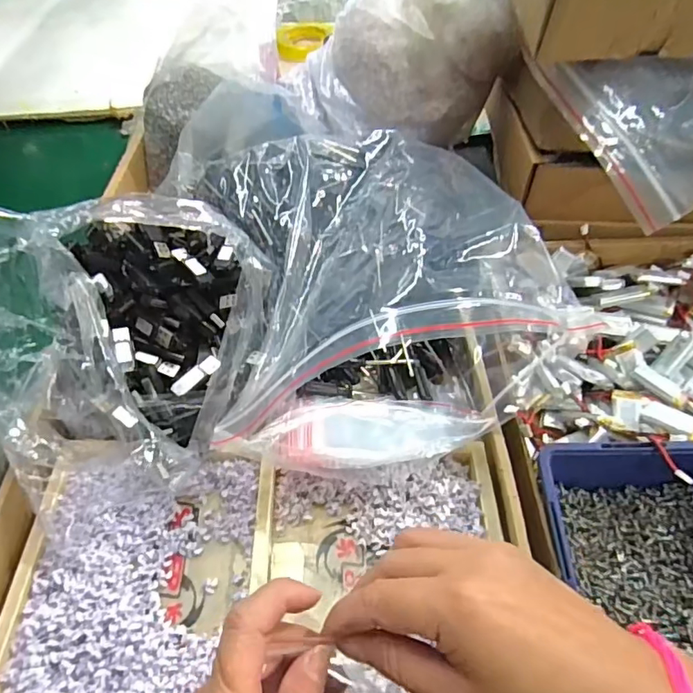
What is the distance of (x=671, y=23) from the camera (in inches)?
16.29

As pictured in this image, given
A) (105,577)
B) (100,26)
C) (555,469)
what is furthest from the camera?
(100,26)

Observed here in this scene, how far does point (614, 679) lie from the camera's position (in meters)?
0.19

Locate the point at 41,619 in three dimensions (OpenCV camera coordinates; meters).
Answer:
(-0.195, 0.174, 0.315)

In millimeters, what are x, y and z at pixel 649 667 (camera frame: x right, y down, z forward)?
(110, 119, 201)

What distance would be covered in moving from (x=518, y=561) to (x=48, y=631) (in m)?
0.29

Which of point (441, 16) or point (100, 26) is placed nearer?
point (441, 16)

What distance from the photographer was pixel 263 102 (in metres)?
0.60

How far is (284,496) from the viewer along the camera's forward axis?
387 millimetres

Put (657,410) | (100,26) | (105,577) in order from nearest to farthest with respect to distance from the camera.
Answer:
(105,577), (657,410), (100,26)

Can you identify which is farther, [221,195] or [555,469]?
[221,195]

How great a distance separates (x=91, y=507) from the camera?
36.7 centimetres

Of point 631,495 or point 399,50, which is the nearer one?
point 631,495

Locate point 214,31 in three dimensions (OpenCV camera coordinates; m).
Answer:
(-0.142, -0.330, 0.564)

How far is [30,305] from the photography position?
347 millimetres

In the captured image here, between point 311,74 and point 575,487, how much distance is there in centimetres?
52.9

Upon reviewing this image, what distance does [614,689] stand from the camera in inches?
7.46

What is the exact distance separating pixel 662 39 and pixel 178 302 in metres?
0.42

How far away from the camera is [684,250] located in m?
0.51

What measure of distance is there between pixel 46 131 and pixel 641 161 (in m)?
0.81

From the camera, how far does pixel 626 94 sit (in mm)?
432

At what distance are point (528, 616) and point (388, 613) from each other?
0.05m

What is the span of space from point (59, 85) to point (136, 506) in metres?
0.81
